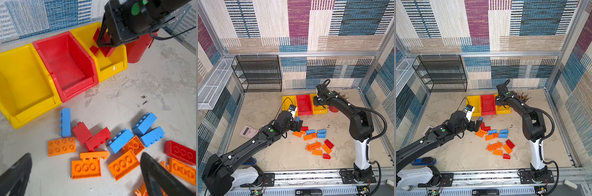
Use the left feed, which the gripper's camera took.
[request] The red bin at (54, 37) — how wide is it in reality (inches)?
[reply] 4.7
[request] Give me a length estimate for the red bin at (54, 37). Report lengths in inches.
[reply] 7.1
